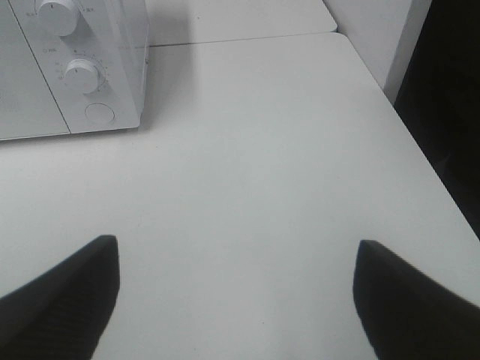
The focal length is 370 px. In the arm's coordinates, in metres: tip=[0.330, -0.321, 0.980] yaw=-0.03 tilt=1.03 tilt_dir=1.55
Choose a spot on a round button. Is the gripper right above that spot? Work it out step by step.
Round button: pixel (58, 15)
Spot straight below the gripper: below the image
Error right in the image ≈ -0.178 m
Error up in the image ≈ 0.303 m
Image right, in the arm's axes = (cos(yaw), sin(yaw)) = (cos(-0.03), sin(-0.03)) = (1.000, -0.030)
Image up, in the arm's axes = (-sin(yaw), cos(yaw)) = (0.030, 1.000)
Move = error right * image right + error up * image up = -0.178 * (1.000, -0.030) + 0.303 * (0.030, 1.000) = (-0.169, 0.308) m
New position = tip + move = (0.330, -0.321) + (-0.169, 0.308) = (0.161, -0.013) m
Length of the move = sqrt((-0.169)^2 + 0.308^2) = 0.351 m
Lined up (within 0.02 m)? 0.351 >= 0.02, so no
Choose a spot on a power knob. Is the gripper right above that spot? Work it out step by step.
Power knob: pixel (82, 76)
Spot straight below the gripper: below the image
Error right in the image ≈ -0.175 m
Error up in the image ≈ 0.295 m
Image right, in the arm's axes = (cos(yaw), sin(yaw)) = (cos(-0.03), sin(-0.03)) = (1.000, -0.030)
Image up, in the arm's axes = (-sin(yaw), cos(yaw)) = (0.030, 1.000)
Move = error right * image right + error up * image up = -0.175 * (1.000, -0.030) + 0.295 * (0.030, 1.000) = (-0.166, 0.300) m
New position = tip + move = (0.330, -0.321) + (-0.166, 0.300) = (0.164, -0.021) m
Length of the move = sqrt((-0.166)^2 + 0.300^2) = 0.343 m
Lined up (within 0.02 m)? 0.343 >= 0.02, so no
